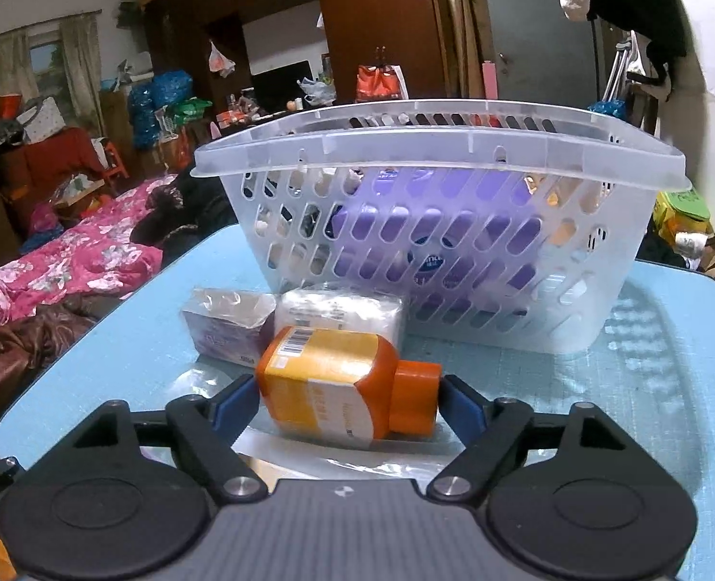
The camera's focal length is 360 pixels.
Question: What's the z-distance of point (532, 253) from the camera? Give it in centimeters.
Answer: 16.6 centimeters.

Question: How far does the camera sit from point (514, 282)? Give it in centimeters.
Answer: 18.1 centimeters.

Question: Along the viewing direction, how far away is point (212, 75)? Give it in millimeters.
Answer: 2497 millimeters.

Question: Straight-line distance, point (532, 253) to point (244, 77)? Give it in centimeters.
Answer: 341.6 centimeters.

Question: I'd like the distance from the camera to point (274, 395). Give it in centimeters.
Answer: 14.8 centimeters.

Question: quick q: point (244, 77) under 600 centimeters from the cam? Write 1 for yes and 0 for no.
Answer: 1

